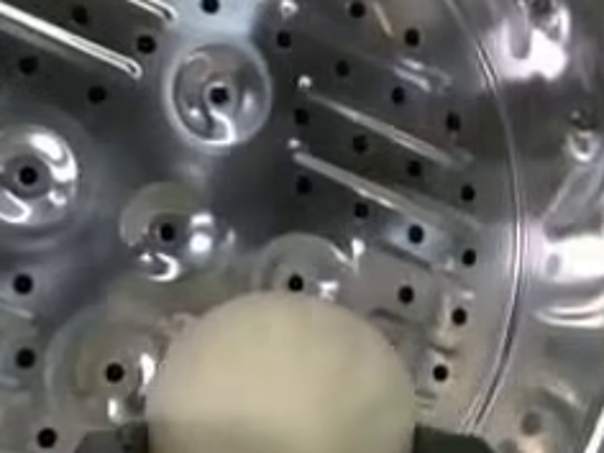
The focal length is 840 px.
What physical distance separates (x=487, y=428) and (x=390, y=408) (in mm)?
108

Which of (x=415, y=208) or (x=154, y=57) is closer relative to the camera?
(x=154, y=57)

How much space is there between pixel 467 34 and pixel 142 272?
153 mm

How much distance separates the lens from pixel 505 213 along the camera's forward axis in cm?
33.5

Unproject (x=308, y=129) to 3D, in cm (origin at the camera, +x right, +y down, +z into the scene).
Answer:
(0.2, -3.6, 31.4)

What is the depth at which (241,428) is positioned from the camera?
0.733ft

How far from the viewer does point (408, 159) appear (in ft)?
1.08

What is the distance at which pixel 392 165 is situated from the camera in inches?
12.87

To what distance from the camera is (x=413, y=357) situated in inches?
13.00

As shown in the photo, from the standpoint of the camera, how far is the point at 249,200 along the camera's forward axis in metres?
0.30

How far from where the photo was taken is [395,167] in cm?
32.7

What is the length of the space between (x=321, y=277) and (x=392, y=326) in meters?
0.04

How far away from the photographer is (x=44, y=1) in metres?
0.28

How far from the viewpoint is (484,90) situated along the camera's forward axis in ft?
1.09

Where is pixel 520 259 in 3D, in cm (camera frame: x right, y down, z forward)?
(8.4, 1.3, 33.3)

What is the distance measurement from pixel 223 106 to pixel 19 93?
72 millimetres

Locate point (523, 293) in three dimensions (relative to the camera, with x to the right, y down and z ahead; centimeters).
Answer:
(8.5, 2.6, 33.1)

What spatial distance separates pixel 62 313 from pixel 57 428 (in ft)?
0.13

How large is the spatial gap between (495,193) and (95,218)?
0.510ft
